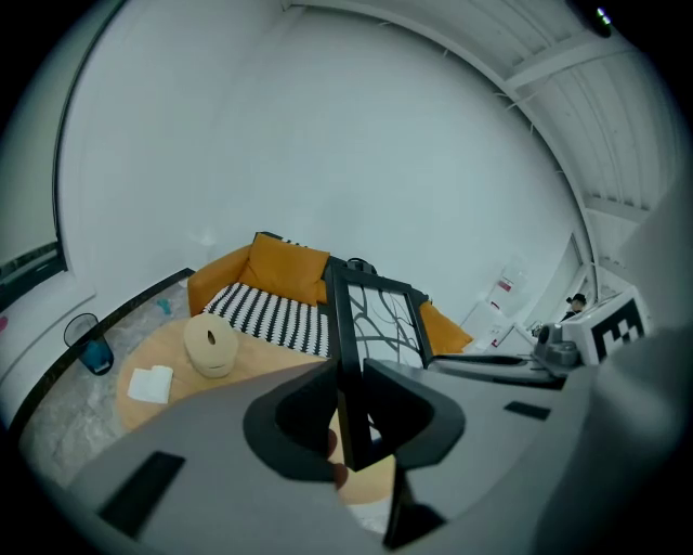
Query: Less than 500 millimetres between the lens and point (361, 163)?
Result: No
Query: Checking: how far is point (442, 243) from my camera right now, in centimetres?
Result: 121 centimetres
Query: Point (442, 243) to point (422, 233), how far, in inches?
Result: 8 inches
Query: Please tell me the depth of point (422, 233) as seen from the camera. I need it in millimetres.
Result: 1182 millimetres
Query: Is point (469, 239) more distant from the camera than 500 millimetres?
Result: Yes
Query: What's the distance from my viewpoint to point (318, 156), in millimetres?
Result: 951 millimetres
